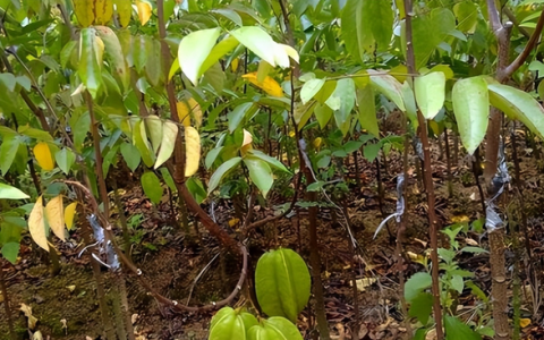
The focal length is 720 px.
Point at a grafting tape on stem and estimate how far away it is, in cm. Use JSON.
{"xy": [496, 192], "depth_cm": 93.3}
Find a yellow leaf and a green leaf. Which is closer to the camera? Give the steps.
Yellow leaf: at (37, 224), depth ≈ 95.1 cm
Green leaf: at (470, 110), depth ≈ 72.4 cm
Compare the depths: 72.4 < 95.1
Closer to the camera: green leaf
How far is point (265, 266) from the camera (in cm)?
110.7
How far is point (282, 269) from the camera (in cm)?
110.6
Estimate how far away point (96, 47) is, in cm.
86.7
